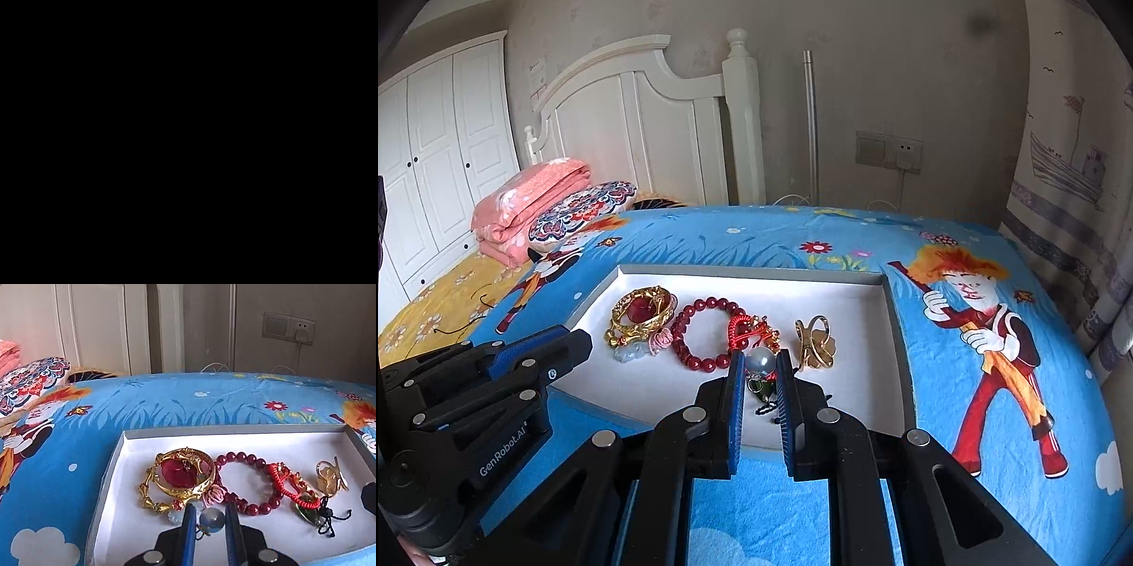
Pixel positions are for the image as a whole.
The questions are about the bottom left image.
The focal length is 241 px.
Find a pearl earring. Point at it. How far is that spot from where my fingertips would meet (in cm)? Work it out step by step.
Where the fingertips would meet: at (210, 515), depth ≈ 13.1 cm
Pearl earring: at (213, 522), depth ≈ 11.8 cm
Ahead = object depth − fingertip depth = 11.8 − 13.1 = -1.3 cm
Right of the fingertips ≈ 0.1 cm
Down from the fingertips ≈ 0.1 cm
Distance = √(ahead² + right² + down²) = √((-1.3)² + 0.1² + 0.1²) = 1.3 cm
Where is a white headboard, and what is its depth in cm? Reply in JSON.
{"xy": [87, 305], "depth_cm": 68.1}
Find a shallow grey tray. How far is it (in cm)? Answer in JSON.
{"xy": [231, 430], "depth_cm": 28.4}
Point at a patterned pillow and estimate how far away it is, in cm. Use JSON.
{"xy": [21, 389], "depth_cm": 50.3}
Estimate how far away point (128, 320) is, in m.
0.71
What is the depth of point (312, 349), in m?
0.72
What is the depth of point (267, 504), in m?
0.22
